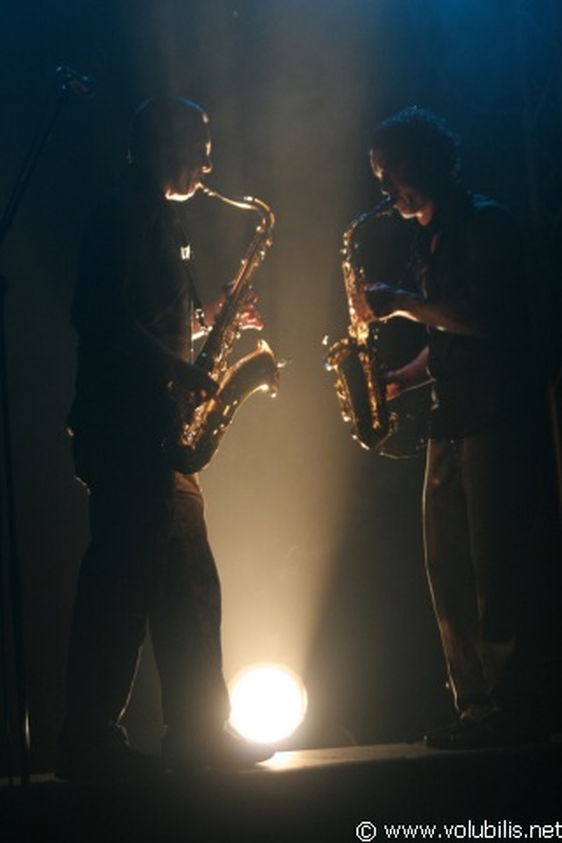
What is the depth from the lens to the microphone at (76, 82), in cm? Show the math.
Edges: (55, 75), (92, 87)
Physical span across the line of sight ≈ 13.3 cm
Apparent span = sqrt((92 - 55)^2 + (87 - 75)^2) = 39 px
Focal length ≈ 1100 px
Distance from the camera = focal length * physical span / apparent span = 1100 * 13.3 / 39 = 375.1 cm
